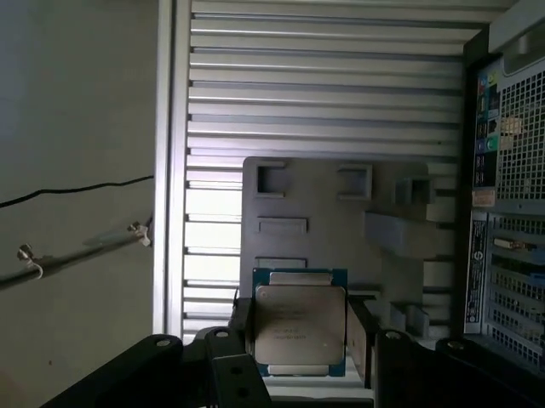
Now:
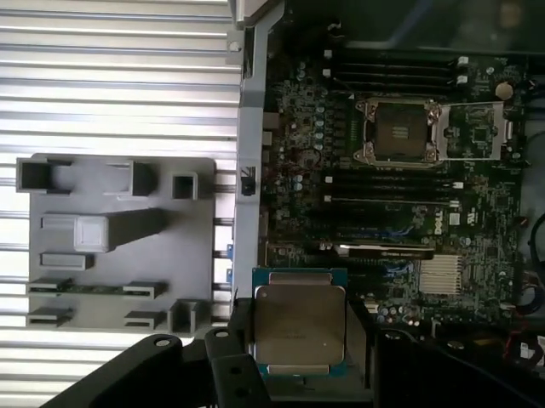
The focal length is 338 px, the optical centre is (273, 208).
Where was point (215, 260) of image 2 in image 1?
[426, 263]
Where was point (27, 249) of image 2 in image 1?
[239, 254]
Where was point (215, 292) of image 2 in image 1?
[425, 296]
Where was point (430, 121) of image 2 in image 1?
out of view
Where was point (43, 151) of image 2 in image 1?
[256, 155]
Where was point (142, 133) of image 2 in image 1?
[356, 138]
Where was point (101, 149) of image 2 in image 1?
[315, 152]
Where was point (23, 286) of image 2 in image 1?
[233, 290]
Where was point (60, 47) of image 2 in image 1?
[275, 50]
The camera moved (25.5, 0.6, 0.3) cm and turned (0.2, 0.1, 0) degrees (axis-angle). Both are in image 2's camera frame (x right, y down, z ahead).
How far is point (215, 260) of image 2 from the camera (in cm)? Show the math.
Same point in image 1: (426, 263)
Lens distortion: small
Without the rotation = (426, 263) rotated by (-0.2, -0.1, 0) degrees = (425, 264)
Disparity in x = 425 - 215 = 210 px
Pixels from centre = 425 - 273 = 152 px
Depth = (focal length · move right - pixels from centre · move ahead) / disparity = (338 · 25.5 - 152 · 0.3) / 210 = (8619 - 45.6) / 210 = 8573.4 / 210 = 40.8 cm
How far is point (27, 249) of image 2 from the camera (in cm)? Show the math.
Same point in image 1: (239, 254)
Lens distortion: small
Without the rotation = (239, 254) rotated by (-0.2, -0.1, 0) degrees = (238, 255)
Disparity in x = 238 - 27 = 211 px
Pixels from centre = 238 - 273 = -35 px
Depth = (focal length · move right - pixels from centre · move ahead) / disparity = (338 · 25.5 - (-35) · 0.3) / 211 = (8619 - (-10.5)) / 211 = 8629.5 / 211 = 40.9 cm
